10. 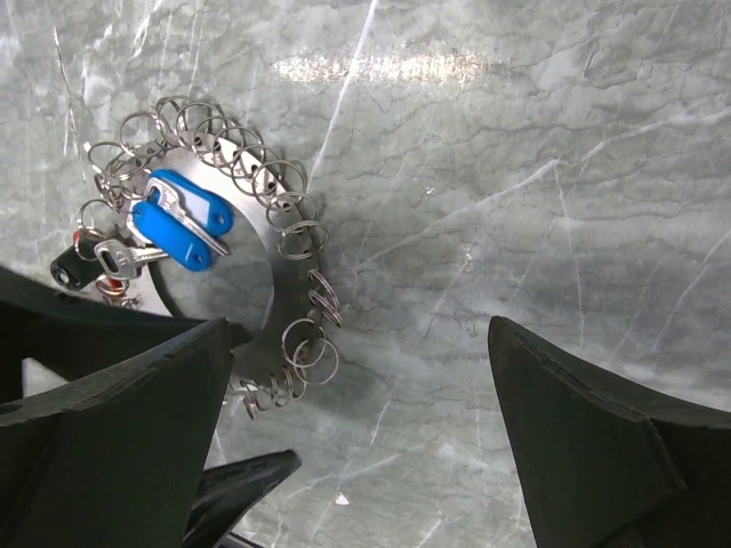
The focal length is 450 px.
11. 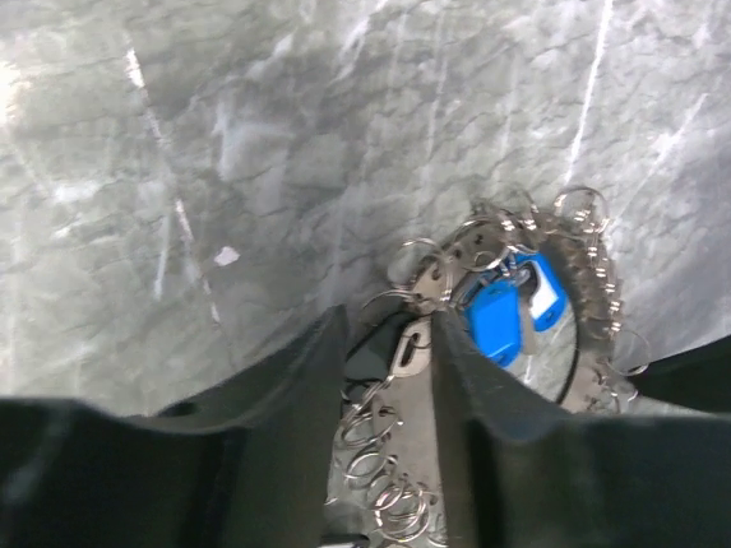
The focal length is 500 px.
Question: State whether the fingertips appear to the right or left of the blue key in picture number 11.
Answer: left

